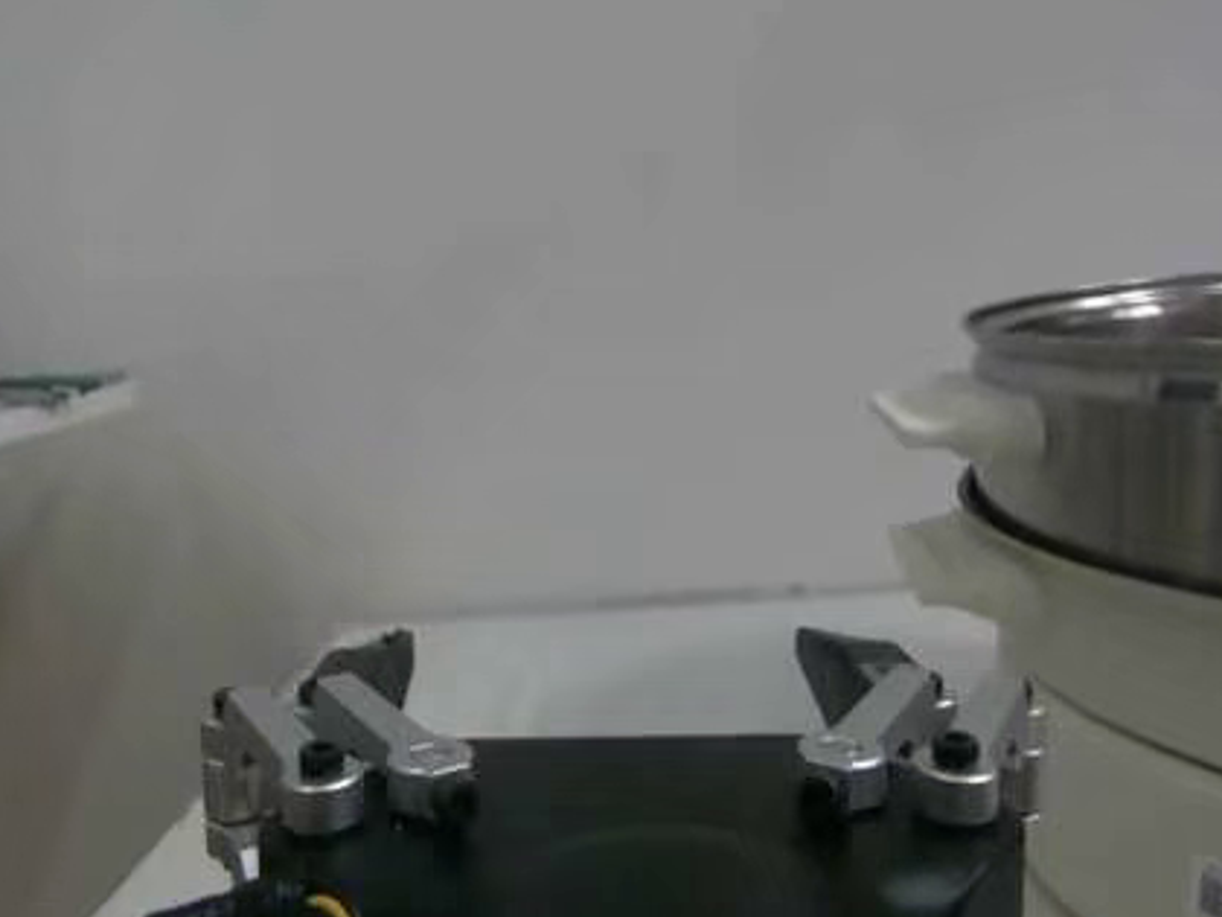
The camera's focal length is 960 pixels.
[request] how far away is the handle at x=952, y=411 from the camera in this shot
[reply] 13.4 inches
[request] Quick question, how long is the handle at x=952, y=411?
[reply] 2.1 inches
